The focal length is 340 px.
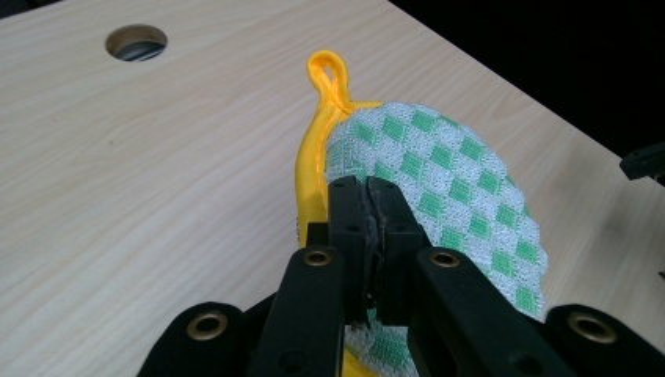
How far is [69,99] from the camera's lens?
0.842 ft

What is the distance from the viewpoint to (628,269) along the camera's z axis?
0.25 meters

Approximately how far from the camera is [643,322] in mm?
233

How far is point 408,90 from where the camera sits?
31.5 cm

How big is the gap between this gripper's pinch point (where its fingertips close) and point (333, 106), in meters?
0.06

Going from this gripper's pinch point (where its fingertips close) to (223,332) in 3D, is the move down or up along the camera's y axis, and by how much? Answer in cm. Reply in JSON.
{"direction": "down", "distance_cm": 1.7}

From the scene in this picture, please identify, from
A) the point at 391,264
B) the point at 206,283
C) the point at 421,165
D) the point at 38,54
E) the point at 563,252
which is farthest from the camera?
the point at 38,54

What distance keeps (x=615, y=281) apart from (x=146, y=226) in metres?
0.33

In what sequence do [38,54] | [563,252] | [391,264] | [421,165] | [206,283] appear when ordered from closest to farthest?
1. [391,264]
2. [421,165]
3. [206,283]
4. [563,252]
5. [38,54]

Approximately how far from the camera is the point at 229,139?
0.848 ft

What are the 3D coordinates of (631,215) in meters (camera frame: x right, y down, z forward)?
(0.247, 0.022, 0.280)

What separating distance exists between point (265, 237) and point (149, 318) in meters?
0.08

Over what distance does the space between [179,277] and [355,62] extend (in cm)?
24.0

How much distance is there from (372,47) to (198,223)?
0.781 feet

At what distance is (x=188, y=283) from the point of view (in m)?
0.20

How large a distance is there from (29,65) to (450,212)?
0.33 m

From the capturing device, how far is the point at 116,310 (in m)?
0.19

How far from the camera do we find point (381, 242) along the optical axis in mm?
81

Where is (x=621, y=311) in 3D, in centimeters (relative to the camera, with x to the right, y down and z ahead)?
(20.0, 8.5, 23.4)

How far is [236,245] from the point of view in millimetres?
218

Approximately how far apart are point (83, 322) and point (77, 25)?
259 mm

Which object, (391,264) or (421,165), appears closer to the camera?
(391,264)

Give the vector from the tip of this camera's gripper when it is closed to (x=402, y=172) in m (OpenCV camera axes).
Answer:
(0.018, -0.014, 0.021)

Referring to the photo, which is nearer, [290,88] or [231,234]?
[231,234]

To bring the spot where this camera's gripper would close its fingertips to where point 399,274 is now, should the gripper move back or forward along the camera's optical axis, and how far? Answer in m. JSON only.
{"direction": "back", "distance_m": 0.033}

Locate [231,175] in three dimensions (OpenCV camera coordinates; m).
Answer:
(-0.072, -0.010, 0.243)

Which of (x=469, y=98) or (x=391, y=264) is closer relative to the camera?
(x=391, y=264)
